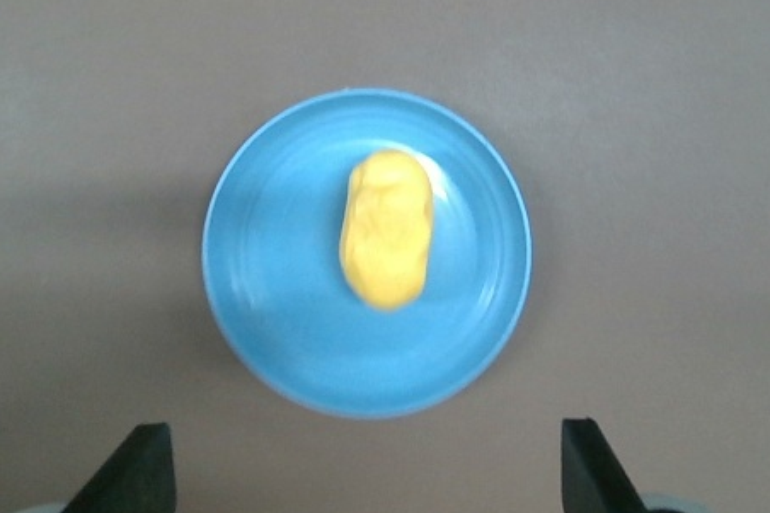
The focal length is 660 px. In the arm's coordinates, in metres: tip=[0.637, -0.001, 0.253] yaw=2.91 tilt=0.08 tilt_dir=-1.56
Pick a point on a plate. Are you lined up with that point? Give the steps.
Plate: pixel (341, 357)
Where the gripper would land: (395, 285)
Gap right in the image ≈ -0.037 m
Gap up in the image ≈ -0.054 m
Image right, in the arm's axes = (cos(yaw), sin(yaw)) = (cos(2.91), sin(2.91)) = (-0.973, 0.230)
Image up, in the arm's axes = (-sin(yaw), cos(yaw)) = (-0.230, -0.973)
Move = gap right × image right + gap up × image up = -0.037 × (-0.973, 0.230) + (-0.054) × (-0.230, -0.973) = (0.048, 0.044) m
Goal = tip + move = (0.637, -0.001) + (0.048, 0.044) = (0.685, 0.043) m
Distance to move = √(0.048² + 0.044²) = 0.065 m
Lined up (within 0.02 m)? 0.065 ≥ 0.02, so no
